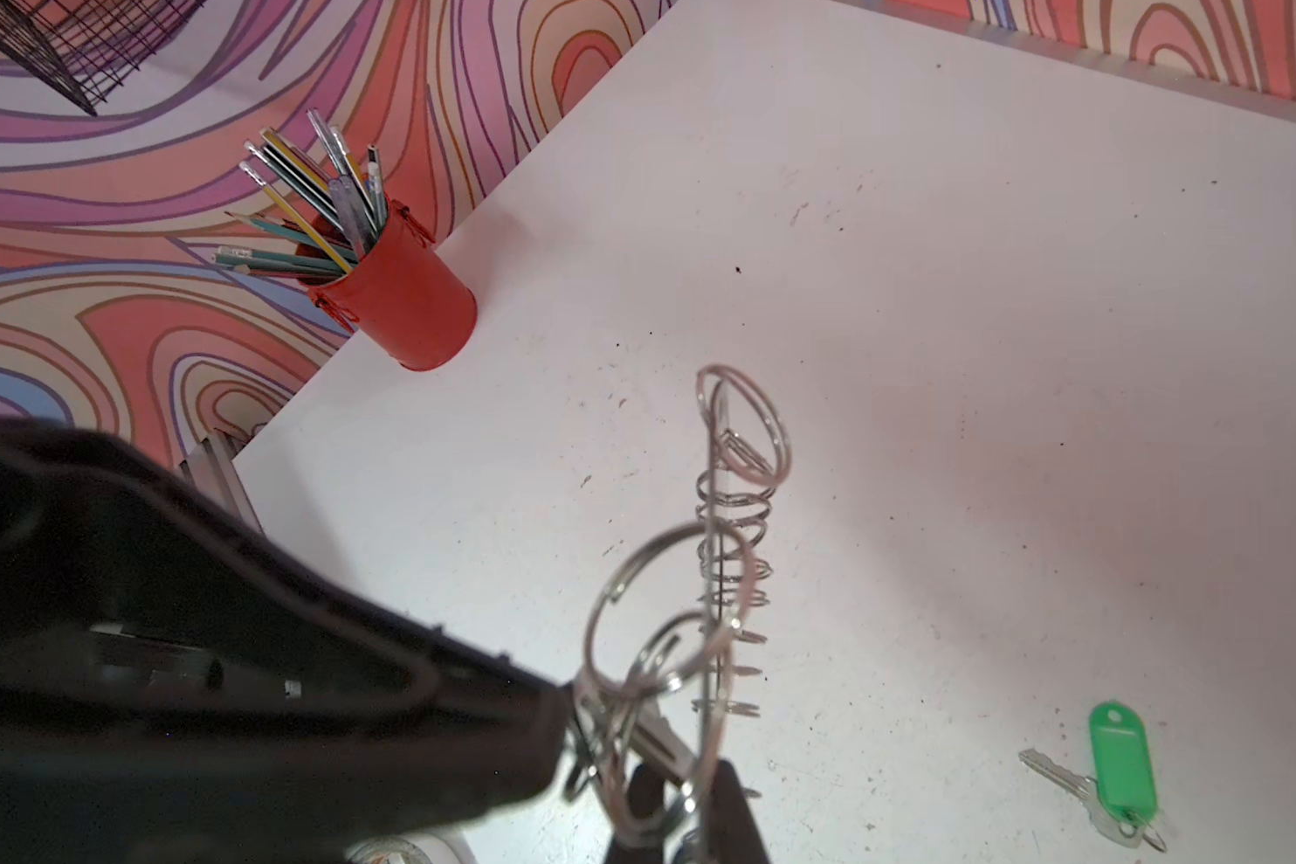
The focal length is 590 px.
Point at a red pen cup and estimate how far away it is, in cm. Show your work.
Position in the image: (403, 297)
Opposite edges: (361, 330), (441, 261)
Apparent span = sqrt((441 - 361)^2 + (330 - 261)^2) = 106 px
Real span: about 8.4 cm
Distance from the camera = focal length * real span / apparent span = 590 * 8.4 / 106 = 46.8 cm
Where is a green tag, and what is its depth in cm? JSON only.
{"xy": [1126, 784], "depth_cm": 27.8}
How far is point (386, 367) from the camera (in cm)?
55.9
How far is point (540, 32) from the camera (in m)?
0.614
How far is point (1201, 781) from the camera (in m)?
0.273
